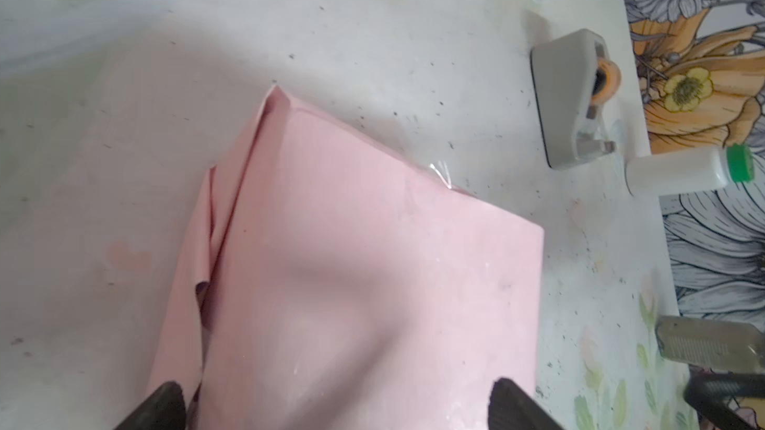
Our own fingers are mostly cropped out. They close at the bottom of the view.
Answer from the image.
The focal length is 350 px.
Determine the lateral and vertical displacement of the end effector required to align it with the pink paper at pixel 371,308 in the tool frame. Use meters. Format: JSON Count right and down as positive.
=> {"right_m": 0.011, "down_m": -0.007}
